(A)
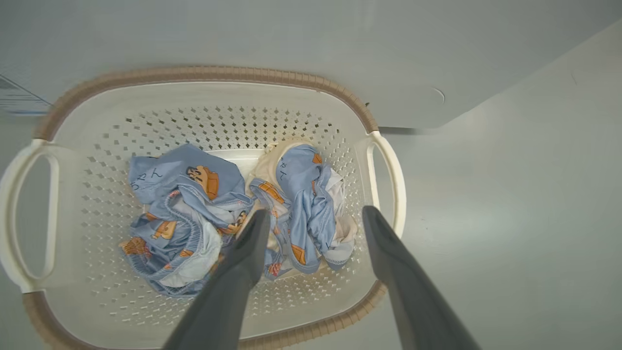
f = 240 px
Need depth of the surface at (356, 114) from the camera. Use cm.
23.9 cm
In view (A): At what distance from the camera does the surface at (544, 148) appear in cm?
51.5 cm
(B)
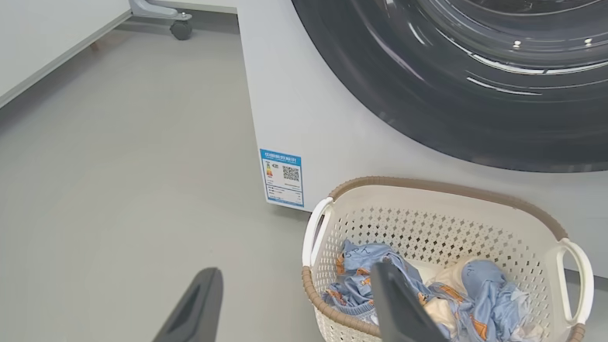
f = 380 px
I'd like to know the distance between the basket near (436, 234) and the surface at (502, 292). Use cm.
12.1 cm
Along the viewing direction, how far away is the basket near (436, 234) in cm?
54.7 cm
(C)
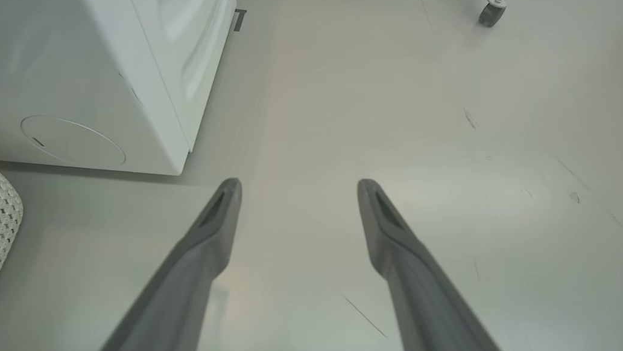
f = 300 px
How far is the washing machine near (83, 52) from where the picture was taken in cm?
20.0 cm
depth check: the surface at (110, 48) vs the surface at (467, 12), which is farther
the surface at (467, 12)
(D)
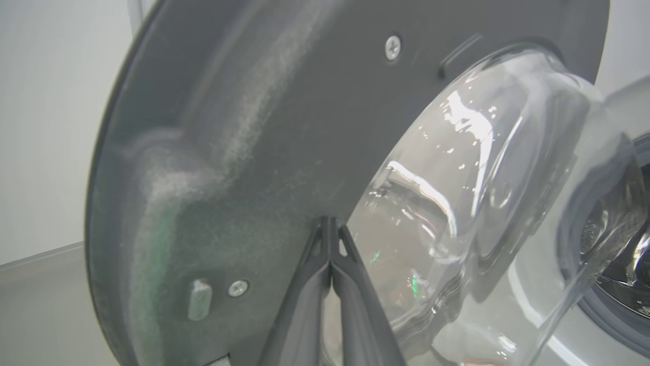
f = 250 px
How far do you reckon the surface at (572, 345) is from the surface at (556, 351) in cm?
2.5 cm
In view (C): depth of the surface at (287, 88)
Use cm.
51.4 cm
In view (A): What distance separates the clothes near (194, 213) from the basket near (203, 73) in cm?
12.9 cm
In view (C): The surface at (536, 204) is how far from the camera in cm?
46.1 cm
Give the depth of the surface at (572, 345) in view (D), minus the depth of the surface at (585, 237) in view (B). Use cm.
-13.7 cm
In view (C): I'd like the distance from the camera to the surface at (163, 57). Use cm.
28.4 cm
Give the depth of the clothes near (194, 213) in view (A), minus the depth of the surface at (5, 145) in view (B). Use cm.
-58.2 cm
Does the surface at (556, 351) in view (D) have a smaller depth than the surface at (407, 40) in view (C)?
yes
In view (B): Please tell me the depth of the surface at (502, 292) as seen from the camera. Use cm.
44.7 cm
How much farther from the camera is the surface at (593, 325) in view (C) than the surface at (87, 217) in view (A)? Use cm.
18.0 cm
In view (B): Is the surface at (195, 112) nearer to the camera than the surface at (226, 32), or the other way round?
the surface at (195, 112)
